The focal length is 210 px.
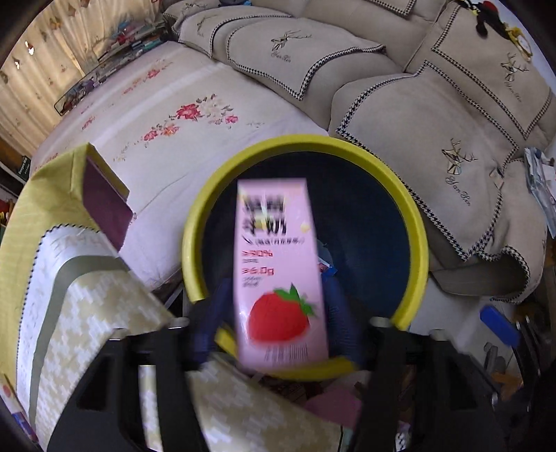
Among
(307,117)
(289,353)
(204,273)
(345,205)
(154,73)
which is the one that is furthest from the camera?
(154,73)

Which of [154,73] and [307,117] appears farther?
[154,73]

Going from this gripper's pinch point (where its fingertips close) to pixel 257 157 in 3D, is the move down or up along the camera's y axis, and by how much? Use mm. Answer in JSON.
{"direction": "up", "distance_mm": 105}

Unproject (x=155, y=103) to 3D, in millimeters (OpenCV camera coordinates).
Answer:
(-668, -693, 886)

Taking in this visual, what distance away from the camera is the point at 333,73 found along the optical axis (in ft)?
1.878

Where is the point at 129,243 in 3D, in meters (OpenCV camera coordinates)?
(-0.527, 0.049, 0.637)

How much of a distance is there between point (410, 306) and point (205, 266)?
191 millimetres

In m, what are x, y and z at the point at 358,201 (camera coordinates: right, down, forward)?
(0.097, -0.033, 0.239)

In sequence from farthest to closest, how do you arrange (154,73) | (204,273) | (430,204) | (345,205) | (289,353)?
(154,73) > (430,204) > (345,205) > (204,273) > (289,353)

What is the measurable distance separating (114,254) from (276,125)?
78.6 cm

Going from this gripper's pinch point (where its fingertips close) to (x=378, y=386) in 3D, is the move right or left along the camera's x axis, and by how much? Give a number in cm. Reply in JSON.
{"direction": "right", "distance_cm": 3.0}

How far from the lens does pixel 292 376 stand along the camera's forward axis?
140 millimetres

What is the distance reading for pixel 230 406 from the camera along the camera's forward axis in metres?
0.112

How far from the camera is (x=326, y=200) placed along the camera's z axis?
0.258 meters

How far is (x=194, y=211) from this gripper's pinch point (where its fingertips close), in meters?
0.101

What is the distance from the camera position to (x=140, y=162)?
753 millimetres

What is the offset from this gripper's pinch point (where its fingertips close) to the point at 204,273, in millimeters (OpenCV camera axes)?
(-63, 4, 47)

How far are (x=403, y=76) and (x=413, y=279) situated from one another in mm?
879

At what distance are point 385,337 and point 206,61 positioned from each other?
60.96 inches

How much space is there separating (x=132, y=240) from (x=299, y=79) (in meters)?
0.835

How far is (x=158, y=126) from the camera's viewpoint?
32.25 inches

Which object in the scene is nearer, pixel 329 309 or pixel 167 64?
pixel 329 309

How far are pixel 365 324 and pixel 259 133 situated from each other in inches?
32.61

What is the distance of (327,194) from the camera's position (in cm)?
25.7

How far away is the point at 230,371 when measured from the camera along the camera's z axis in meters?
0.148

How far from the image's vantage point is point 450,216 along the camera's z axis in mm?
464

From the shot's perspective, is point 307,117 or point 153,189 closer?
point 153,189
